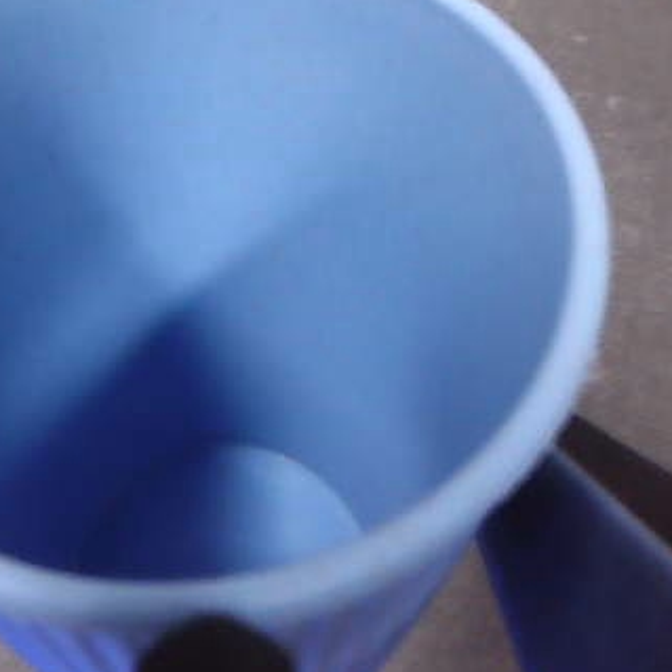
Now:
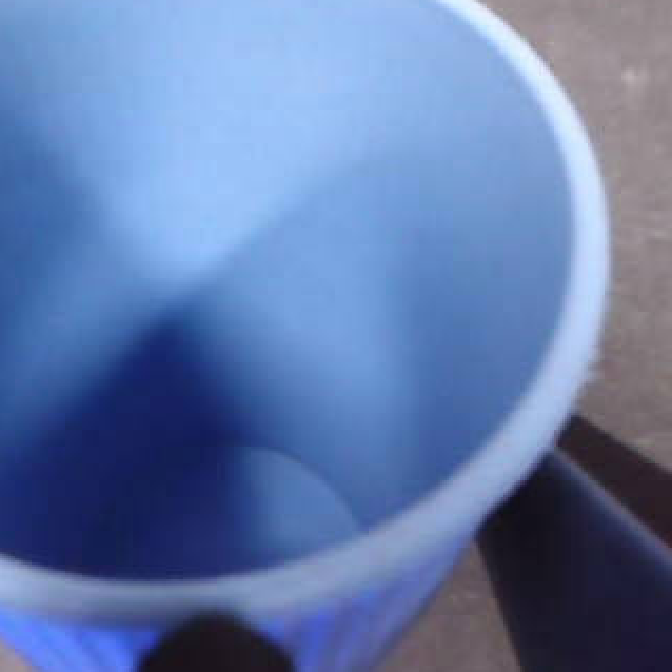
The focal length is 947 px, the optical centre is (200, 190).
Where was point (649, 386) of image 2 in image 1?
hidden
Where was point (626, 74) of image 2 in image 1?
hidden
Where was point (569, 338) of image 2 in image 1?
on the gripper
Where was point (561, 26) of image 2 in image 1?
hidden
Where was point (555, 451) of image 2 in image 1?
on the gripper
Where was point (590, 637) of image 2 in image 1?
on the gripper
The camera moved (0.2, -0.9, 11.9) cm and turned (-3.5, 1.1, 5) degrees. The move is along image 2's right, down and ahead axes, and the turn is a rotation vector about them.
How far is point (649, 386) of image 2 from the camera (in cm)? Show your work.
Same point in image 1: hidden, so can't triangulate
Depth ≈ 33.1 cm
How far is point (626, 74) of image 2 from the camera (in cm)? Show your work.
Same point in image 1: hidden, so can't triangulate
Depth ≈ 44.1 cm
